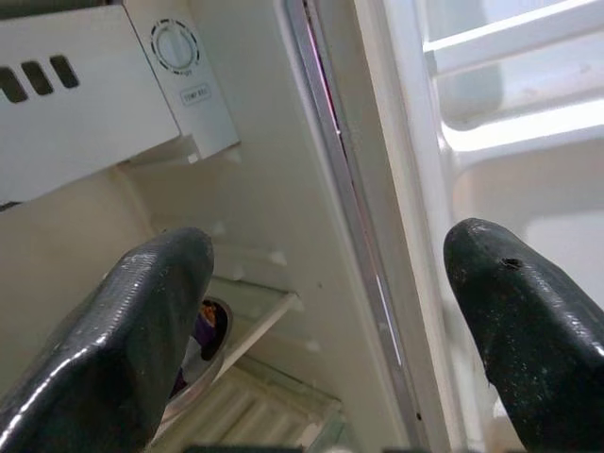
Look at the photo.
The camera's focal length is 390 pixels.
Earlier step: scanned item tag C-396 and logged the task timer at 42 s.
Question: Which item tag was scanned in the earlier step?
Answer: Tag C-396

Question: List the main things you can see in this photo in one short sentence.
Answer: An open fridge with a control dial, a vented white housing, shelves, a metal bowl with packets in it, and two dark gripper fingers.

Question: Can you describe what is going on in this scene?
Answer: The camera is looking at a tilted angle into an open, mostly empty refrigerator, with its door on the right. Two shiny dark gripper fingers are held apart in the foreground and are not gripping anything. A metal bowl with something colorful in it sits on a shelf behind the left finger.

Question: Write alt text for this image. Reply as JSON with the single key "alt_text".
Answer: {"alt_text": "Tilted view into an open white refrigerator, with two dark gripper fingers in the foreground and a metal bowl on a shelf inside."}

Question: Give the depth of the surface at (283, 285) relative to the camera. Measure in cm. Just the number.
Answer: 43.3

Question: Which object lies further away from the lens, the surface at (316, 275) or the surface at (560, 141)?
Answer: surface at (316, 275)

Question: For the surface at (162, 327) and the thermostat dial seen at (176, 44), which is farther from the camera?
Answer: thermostat dial seen at (176, 44)

